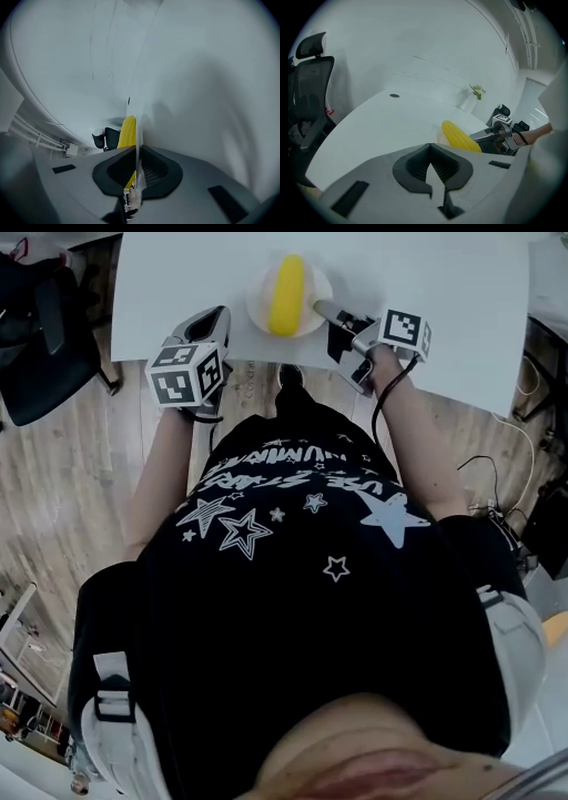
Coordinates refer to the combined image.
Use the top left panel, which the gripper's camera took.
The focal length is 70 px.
Q: When you look at this photo, can you tell me which of the two, point 139,98 or point 121,119, is positioned farther away from the camera that took it?
A: point 121,119
Q: farther from camera: point 104,114 or point 141,64?
A: point 104,114
Q: how far away is point 96,78 from the camera in this shot
[cm] Round it.
A: approximately 49cm
Q: i need the depth for point 193,109
[cm] Round it.
A: approximately 6cm
Q: I want to know how far point 189,64 is from the camera. [cm] Round it.
A: approximately 7cm
Q: How far does point 104,114 sit from point 189,64? [cm] Round it.
A: approximately 99cm
Q: Give an estimate of the distance between point 141,64 and point 139,98. [cm] Round it.
A: approximately 18cm
